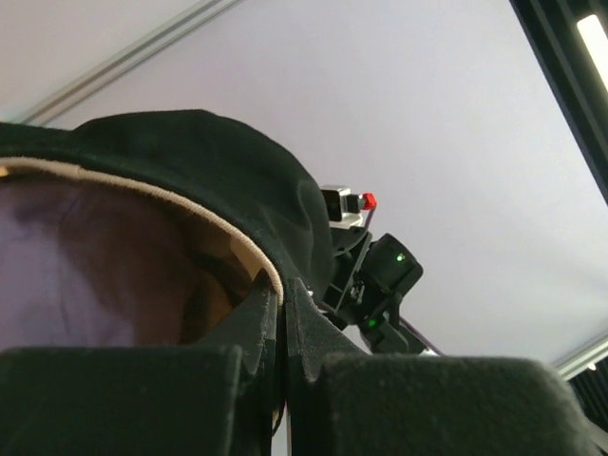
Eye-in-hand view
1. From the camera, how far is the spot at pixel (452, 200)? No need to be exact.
86 centimeters
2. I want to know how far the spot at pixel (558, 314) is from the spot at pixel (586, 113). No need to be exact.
190 centimeters
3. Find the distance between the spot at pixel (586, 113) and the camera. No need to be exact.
232 centimeters
